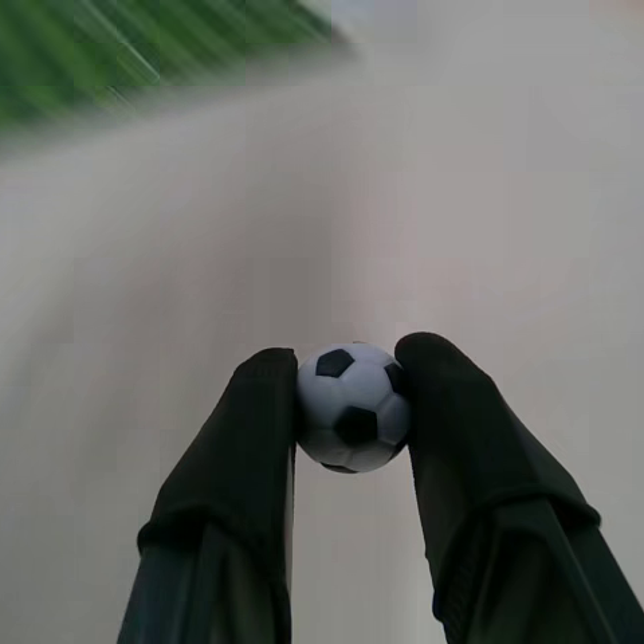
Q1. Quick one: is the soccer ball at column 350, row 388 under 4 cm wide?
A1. Yes

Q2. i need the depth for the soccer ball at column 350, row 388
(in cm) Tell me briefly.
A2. 8.2 cm from the camera.

